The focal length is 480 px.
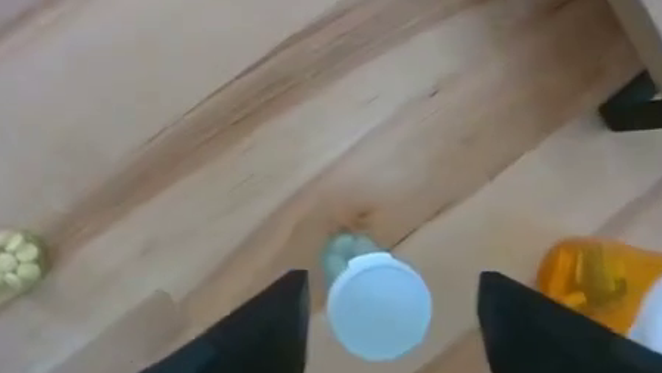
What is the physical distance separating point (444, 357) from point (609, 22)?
0.485 feet

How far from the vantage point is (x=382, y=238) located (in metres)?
0.183

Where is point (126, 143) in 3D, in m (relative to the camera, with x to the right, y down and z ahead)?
(-0.071, -0.015, 0.171)

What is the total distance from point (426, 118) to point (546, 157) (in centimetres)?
5.2

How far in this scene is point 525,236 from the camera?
189 mm

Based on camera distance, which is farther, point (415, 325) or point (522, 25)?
point (522, 25)

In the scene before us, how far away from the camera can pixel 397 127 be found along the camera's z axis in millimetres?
180

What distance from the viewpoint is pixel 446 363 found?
0.190m

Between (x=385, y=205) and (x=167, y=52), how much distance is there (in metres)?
0.095

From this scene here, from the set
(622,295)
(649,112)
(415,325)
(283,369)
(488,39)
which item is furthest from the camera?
(488,39)

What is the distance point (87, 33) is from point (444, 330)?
170mm

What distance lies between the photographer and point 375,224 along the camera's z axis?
182mm

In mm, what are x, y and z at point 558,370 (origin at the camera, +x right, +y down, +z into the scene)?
(35, 28, 70)

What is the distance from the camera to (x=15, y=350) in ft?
0.569

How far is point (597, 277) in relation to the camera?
0.153 metres

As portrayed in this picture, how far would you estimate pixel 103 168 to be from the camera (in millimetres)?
171
